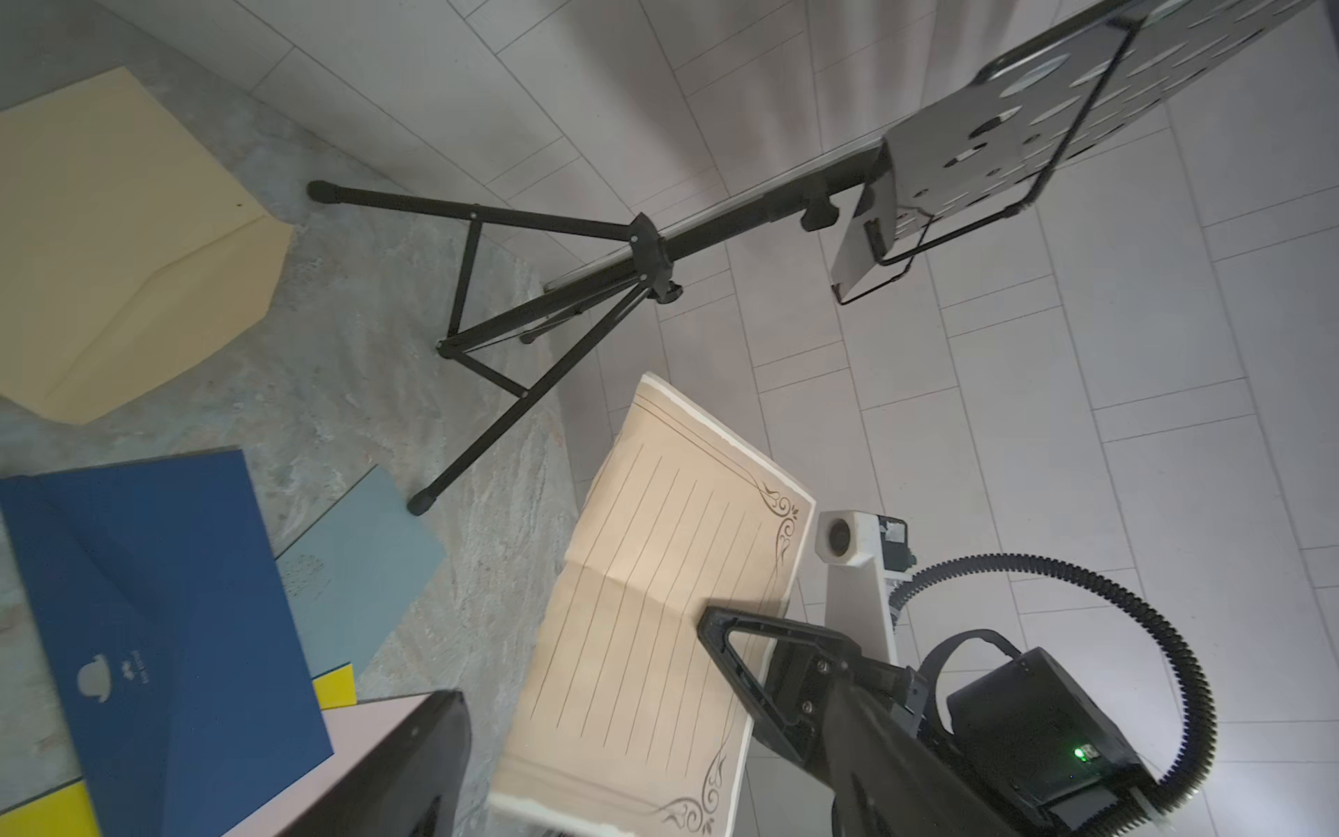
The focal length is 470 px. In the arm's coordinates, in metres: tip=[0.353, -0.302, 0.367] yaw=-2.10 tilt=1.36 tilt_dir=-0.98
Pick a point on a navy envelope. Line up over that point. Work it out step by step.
Navy envelope: pixel (141, 545)
Where the gripper would land: (1, 752)
Offset right in the image ≈ 0.005 m
Offset up in the image ≈ 0.101 m
Image right, in the arm's axes = (cos(yaw), sin(yaw)) = (cos(-2.10), sin(-2.10)) = (-0.505, -0.863)
Image up, in the arm's axes = (-sin(yaw), cos(yaw)) = (0.863, -0.505)
Move = offset right × image right + offset up × image up = 0.005 × (-0.505, -0.863) + 0.101 × (0.863, -0.505) = (0.085, -0.055) m
Goal = tip + move = (0.353, -0.302) + (0.085, -0.055) = (0.438, -0.357) m
Length of the move = √(0.085² + (-0.055)²) = 0.101 m
Lined up to begin with (within 0.02 m)? 0.101 ≥ 0.02, so no
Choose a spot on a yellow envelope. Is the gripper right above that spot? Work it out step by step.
Yellow envelope: pixel (141, 248)
Where the gripper would land: (1, 752)
Offset right in the image ≈ -0.081 m (measured parallel to the ground, though from here the point appears right of the landing spot)
Offset up in the image ≈ 0.265 m
Image right, in the arm's axes = (cos(yaw), sin(yaw)) = (cos(-2.10), sin(-2.10)) = (-0.505, -0.863)
Image up, in the arm's axes = (-sin(yaw), cos(yaw)) = (0.863, -0.505)
Move = offset right × image right + offset up × image up = -0.081 × (-0.505, -0.863) + 0.265 × (0.863, -0.505) = (0.270, -0.064) m
Goal = tip + move = (0.353, -0.302) + (0.270, -0.064) = (0.623, -0.366) m
Length of the move = √(0.270² + (-0.064)²) = 0.277 m
Lined up (within 0.02 m)? 0.277 ≥ 0.02, so no
